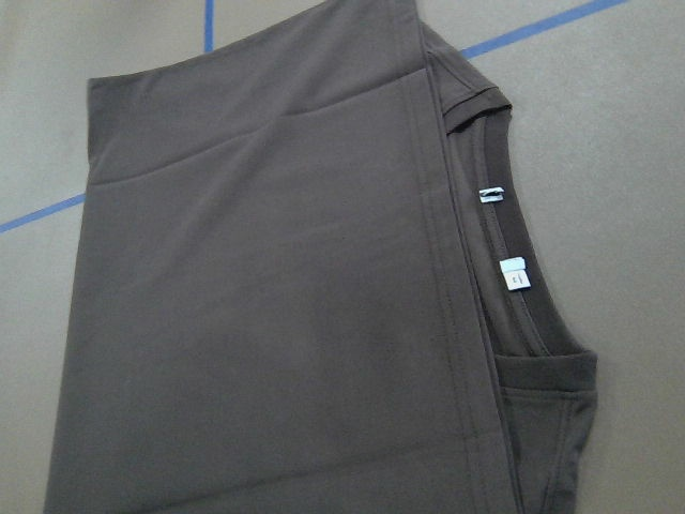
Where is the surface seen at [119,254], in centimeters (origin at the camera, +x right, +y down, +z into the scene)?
(-18.9, -0.1, 41.7)

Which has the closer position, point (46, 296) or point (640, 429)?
point (640, 429)

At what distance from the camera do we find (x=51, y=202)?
485 mm

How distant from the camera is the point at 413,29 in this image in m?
0.39

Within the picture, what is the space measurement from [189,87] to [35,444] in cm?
33.0

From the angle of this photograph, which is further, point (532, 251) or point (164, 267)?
point (164, 267)

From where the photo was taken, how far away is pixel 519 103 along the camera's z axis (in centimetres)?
32.7

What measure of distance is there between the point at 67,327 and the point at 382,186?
287 mm

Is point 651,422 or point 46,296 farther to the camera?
point 46,296

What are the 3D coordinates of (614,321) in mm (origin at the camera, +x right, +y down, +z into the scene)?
(142, 35, 258)

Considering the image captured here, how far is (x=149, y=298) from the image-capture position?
38.7 centimetres

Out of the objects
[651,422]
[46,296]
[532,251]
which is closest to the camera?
[651,422]

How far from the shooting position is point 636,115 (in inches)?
11.56

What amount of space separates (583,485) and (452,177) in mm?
189

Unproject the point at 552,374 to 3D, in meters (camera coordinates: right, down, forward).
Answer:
(0.108, 0.062, 0.257)

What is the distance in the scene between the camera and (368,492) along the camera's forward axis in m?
0.27

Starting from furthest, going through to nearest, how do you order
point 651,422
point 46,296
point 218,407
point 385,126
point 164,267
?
point 46,296 > point 164,267 > point 385,126 > point 218,407 > point 651,422

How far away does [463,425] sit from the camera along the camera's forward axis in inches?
10.47

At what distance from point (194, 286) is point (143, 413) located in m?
0.10

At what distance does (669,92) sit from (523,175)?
0.309ft

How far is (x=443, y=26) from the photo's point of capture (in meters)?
0.38

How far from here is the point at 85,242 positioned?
440 mm

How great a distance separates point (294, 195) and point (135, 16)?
0.35 metres
